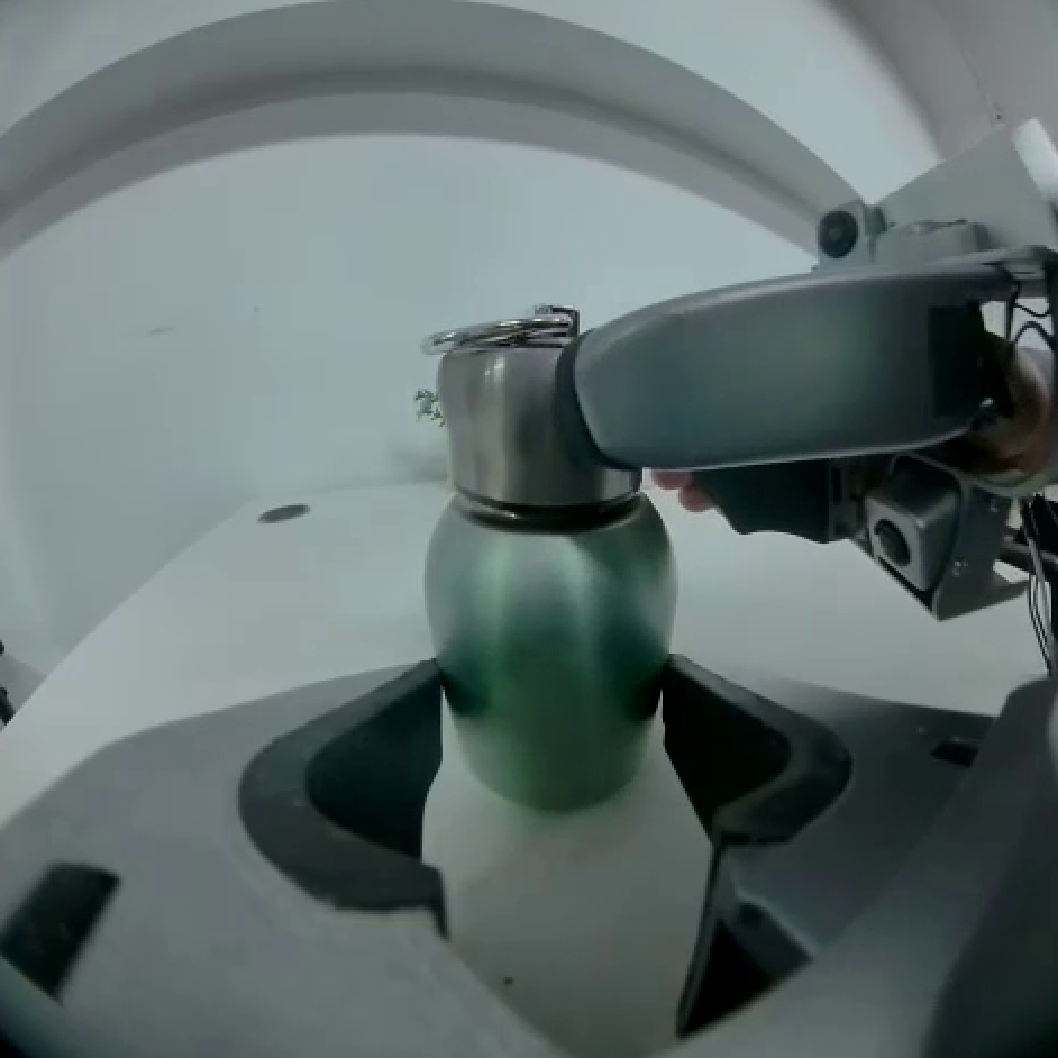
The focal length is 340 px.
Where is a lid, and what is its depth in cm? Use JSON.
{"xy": [513, 459], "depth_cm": 6.3}
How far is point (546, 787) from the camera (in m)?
0.082
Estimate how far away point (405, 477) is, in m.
0.507
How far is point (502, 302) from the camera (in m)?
0.484
